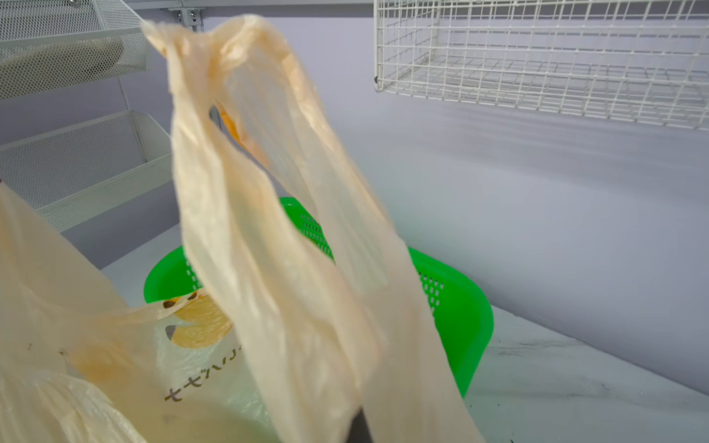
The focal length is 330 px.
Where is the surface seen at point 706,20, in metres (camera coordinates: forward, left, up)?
(0.284, -0.286, 0.156)

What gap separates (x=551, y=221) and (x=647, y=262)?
0.096 metres

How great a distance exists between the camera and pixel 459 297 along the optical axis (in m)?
0.406

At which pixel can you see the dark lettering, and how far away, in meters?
[194,381], 0.214 meters

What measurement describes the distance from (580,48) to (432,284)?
0.927 feet

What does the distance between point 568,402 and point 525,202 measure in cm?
21.2

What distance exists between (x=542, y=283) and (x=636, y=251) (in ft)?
0.352

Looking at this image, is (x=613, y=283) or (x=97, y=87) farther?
(x=97, y=87)

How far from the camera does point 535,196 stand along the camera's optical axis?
1.403 ft

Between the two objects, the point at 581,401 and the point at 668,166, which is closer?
the point at 668,166

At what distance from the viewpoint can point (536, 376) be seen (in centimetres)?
42.7

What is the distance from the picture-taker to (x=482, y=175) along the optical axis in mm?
449

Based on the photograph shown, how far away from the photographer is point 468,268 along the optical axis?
1.723ft

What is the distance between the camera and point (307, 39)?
48.5cm

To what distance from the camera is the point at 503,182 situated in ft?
1.441

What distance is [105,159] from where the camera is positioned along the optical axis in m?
0.503

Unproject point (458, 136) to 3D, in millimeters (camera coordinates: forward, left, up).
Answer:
(441, -136, 107)
